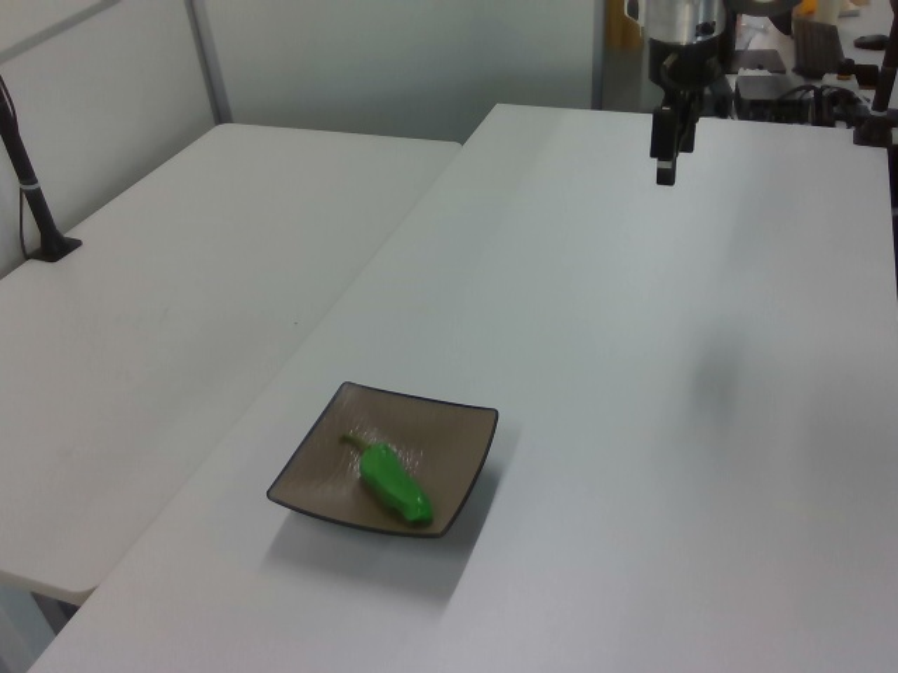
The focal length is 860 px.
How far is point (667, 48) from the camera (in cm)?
96.9
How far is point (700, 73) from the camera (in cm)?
96.7
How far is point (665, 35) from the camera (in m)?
0.942
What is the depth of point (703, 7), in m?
0.915
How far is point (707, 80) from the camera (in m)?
0.977
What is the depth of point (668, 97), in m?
0.987
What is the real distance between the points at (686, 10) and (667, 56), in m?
0.058
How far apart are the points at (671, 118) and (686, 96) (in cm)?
5.3
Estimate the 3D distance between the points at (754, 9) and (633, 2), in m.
0.205
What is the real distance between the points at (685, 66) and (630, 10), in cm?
10.9
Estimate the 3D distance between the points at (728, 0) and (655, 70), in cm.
15.4
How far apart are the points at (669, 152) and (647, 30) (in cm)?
13.8
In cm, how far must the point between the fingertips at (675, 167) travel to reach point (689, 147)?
4.5
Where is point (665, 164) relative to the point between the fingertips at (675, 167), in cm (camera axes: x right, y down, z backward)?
-2.5, 0.7, 5.1
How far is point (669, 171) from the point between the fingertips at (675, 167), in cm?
6.1
